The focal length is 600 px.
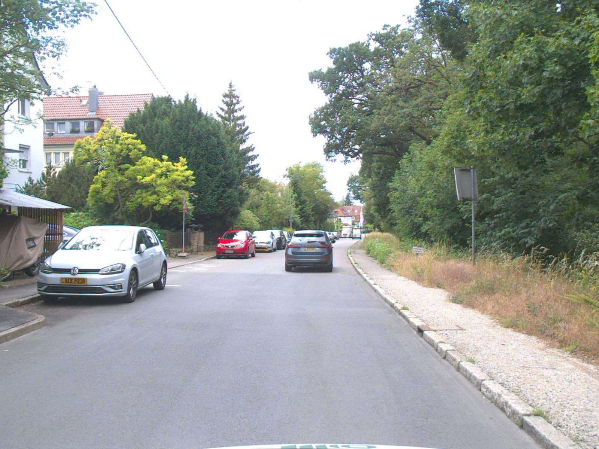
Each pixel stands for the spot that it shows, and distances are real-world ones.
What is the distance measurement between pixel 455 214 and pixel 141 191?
14.9 metres

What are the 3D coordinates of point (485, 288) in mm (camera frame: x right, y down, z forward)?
(3583, 1179, 11649)

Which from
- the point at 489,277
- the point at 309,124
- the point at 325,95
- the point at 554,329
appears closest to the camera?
the point at 554,329

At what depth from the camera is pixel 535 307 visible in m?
8.66

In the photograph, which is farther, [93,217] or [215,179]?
[215,179]

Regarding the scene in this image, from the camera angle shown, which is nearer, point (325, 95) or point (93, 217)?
point (93, 217)

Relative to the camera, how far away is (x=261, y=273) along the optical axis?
2056cm

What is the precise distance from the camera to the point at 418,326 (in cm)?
927

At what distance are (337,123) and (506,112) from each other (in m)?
40.7

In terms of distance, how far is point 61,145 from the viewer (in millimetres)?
49888

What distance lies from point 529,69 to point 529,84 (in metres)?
0.29

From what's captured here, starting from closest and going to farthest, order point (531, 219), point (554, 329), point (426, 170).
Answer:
point (554, 329) < point (531, 219) < point (426, 170)

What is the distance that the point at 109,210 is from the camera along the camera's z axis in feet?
102

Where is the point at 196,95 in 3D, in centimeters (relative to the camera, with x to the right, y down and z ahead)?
(-615, -736, 3596)

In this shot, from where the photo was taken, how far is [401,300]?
1233 centimetres

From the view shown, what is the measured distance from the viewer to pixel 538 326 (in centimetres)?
835

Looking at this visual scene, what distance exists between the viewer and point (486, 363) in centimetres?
656

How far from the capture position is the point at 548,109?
1272 cm

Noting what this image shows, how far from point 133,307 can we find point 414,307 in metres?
5.19

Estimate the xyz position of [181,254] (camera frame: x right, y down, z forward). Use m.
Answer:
(-5.73, 1.38, 29.27)

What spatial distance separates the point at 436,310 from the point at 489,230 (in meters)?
10.7

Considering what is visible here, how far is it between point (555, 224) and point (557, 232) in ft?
4.29
